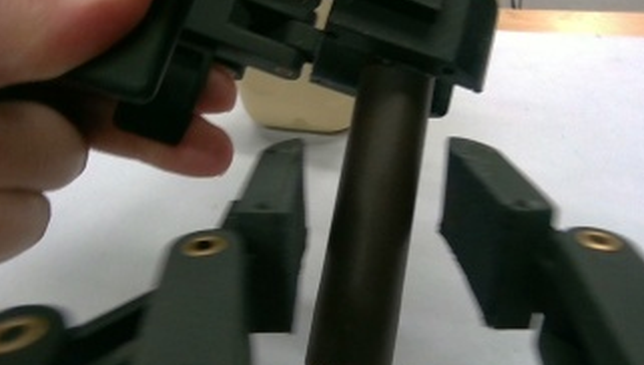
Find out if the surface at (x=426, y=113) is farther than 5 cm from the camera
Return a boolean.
true
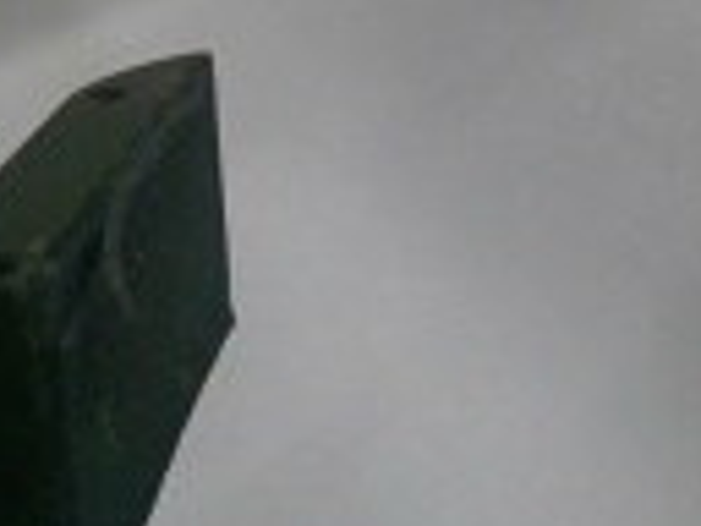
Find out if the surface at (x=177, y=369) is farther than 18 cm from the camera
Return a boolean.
false
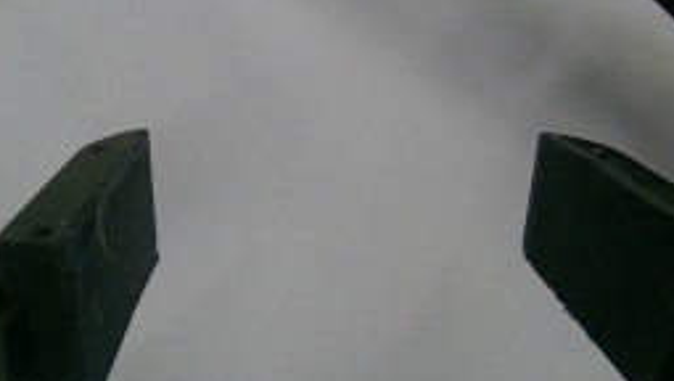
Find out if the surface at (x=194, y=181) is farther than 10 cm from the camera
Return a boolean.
true
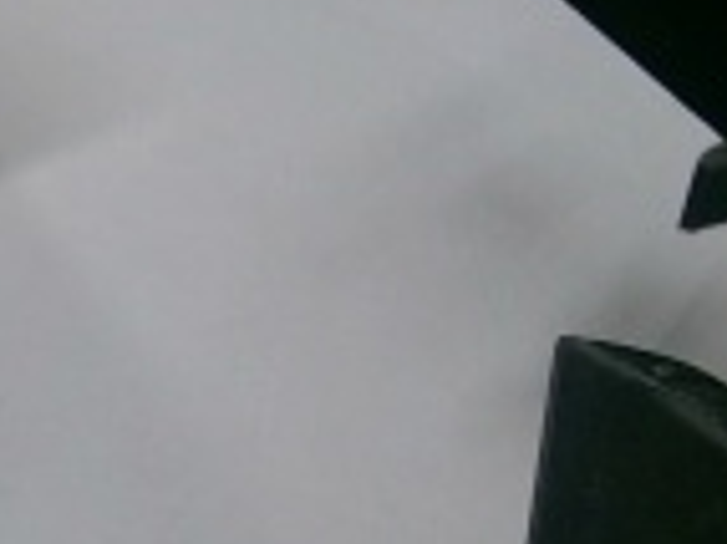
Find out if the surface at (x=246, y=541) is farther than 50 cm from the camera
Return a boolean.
false
